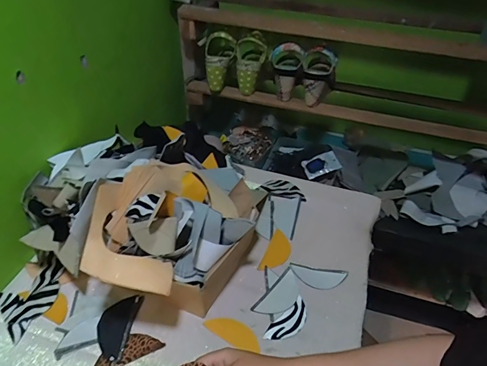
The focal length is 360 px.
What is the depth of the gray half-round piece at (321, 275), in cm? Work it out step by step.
Endpoints: (289, 266), (347, 275)
True span ≈ 11.1 cm
Span in the image = √((347 - 289)² + (275 - 266)²) = 59 px
Depth = focal length × true span / span in the image = 360 × 11.1 / 59 = 67.7 cm
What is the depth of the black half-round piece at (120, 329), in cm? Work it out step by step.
Endpoints: (138, 294), (111, 364)
True span ≈ 12.2 cm
Span in the image = √((138 - 111)² + (364 - 294)²) = 75 px
Depth = focal length × true span / span in the image = 360 × 12.2 / 75 = 58.6 cm
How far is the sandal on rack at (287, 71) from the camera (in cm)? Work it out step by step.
Endpoints: (293, 42), (278, 98)
True span ≈ 14.9 cm
Span in the image = √((293 - 278)² + (98 - 42)²) = 58 px
Depth = focal length × true span / span in the image = 360 × 14.9 / 58 = 92.5 cm
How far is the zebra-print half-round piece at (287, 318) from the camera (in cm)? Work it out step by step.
Endpoints: (263, 338), (303, 300)
True span ≈ 9.4 cm
Span in the image = √((303 - 263)² + (338 - 300)²) = 55 px
Depth = focal length × true span / span in the image = 360 × 9.4 / 55 = 61.5 cm
